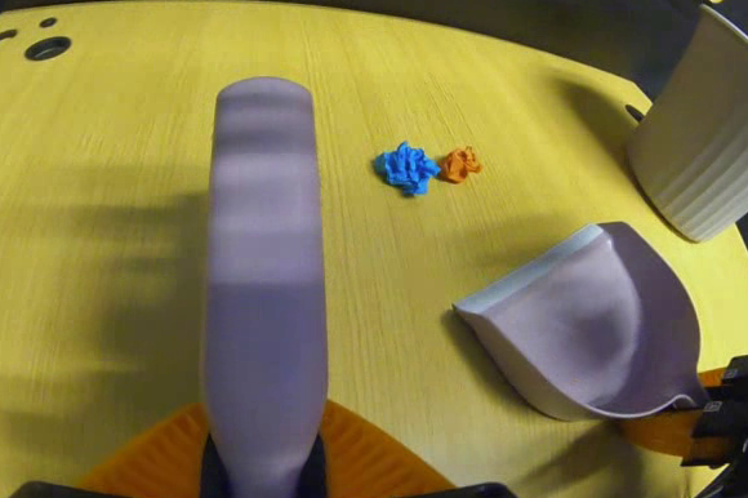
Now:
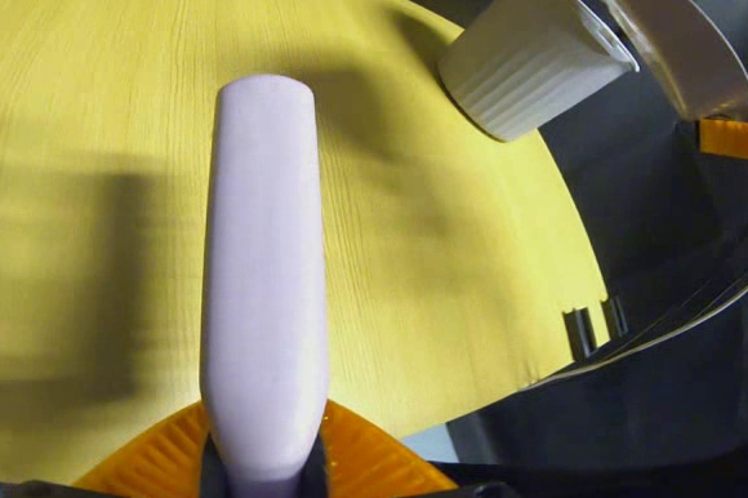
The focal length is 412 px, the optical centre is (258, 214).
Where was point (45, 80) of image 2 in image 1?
hidden
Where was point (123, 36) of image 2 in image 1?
hidden
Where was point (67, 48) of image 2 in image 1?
hidden
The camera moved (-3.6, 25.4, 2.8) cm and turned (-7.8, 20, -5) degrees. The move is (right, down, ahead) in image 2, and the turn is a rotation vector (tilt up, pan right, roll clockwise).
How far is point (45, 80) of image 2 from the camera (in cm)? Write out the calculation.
Match in image 1: hidden, so can't triangulate
Depth by eye ≈ 24.3 cm
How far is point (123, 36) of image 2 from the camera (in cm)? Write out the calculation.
Match in image 1: hidden, so can't triangulate
Depth by eye ≈ 29.2 cm
